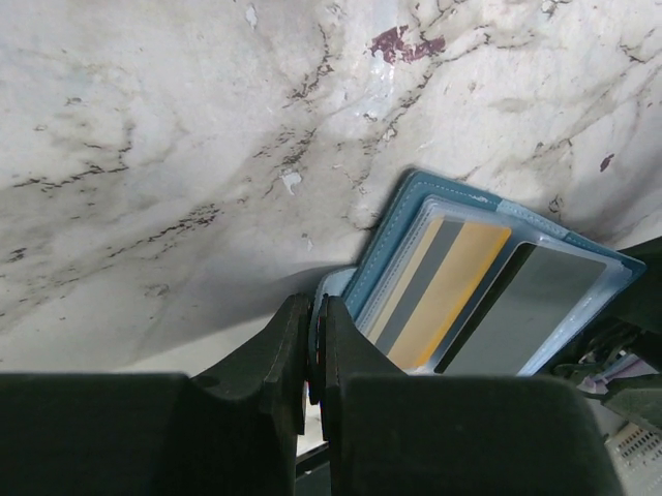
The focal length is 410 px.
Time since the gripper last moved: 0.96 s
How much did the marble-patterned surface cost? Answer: Can't tell from the photo
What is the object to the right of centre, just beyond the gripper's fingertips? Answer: A blue card holder
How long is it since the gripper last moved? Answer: 0.96 s
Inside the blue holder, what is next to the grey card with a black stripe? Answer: A yellow card with a grey stripe
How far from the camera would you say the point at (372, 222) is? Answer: ~14.9 cm
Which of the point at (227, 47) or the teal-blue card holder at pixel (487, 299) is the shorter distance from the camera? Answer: the point at (227, 47)
